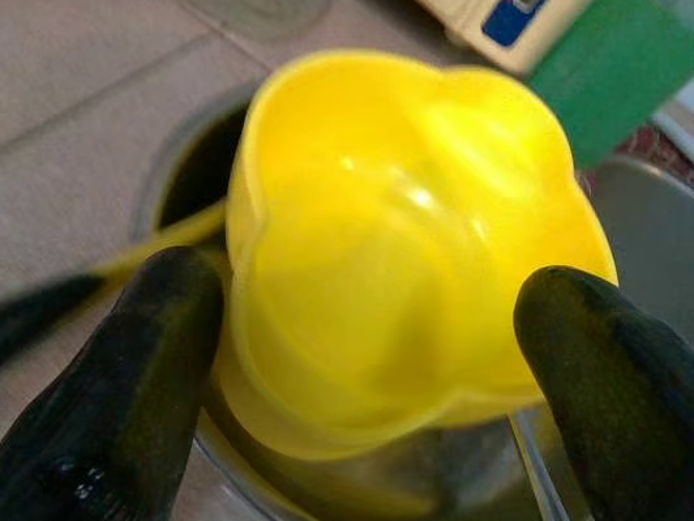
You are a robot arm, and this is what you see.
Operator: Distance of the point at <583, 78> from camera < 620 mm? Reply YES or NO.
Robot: YES
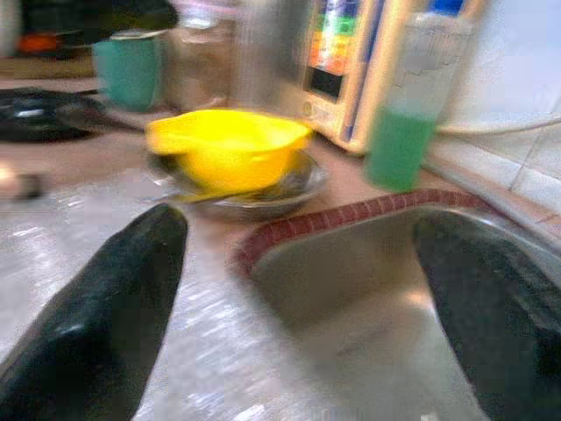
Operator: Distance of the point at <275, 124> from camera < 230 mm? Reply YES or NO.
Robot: NO
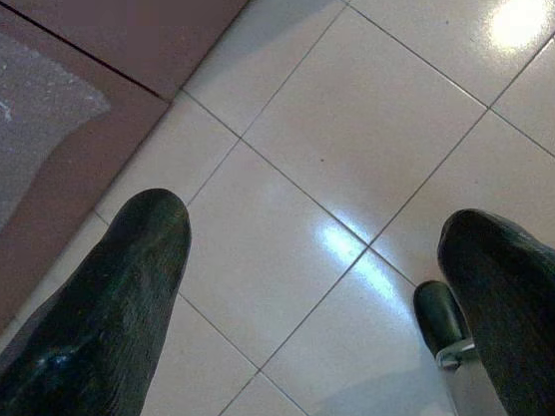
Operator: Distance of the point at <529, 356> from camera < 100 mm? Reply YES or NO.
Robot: YES
